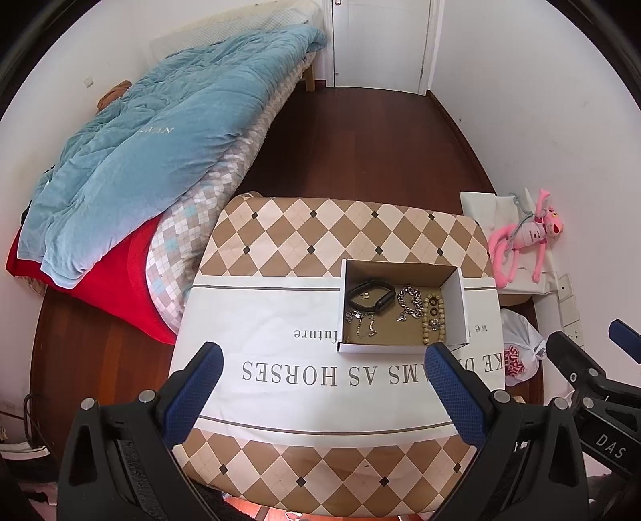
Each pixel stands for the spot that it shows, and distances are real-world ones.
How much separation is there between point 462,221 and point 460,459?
461 millimetres

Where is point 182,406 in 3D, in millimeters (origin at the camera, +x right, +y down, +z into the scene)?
(-50, 48, 67)

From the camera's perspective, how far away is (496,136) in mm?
906

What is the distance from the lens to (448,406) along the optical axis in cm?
8.0

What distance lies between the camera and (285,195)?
1.133 meters

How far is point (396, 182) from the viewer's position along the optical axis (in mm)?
1161

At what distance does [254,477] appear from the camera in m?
0.261

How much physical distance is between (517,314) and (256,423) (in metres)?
0.877

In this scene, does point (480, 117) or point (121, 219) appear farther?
point (480, 117)

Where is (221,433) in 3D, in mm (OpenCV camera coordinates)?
(-154, 246, 294)

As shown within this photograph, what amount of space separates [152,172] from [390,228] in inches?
19.72

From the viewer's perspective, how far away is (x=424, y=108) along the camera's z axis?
63.52 inches

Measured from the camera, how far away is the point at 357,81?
1.738 meters

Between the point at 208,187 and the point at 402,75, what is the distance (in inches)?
84.97

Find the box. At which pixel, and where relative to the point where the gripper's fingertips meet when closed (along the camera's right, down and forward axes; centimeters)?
(402, 308), offset (13.0, 2.4, 24.9)

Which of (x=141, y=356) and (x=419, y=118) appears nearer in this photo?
(x=141, y=356)

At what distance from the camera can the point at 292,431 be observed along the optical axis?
299 mm

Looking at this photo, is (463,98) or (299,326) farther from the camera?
(463,98)
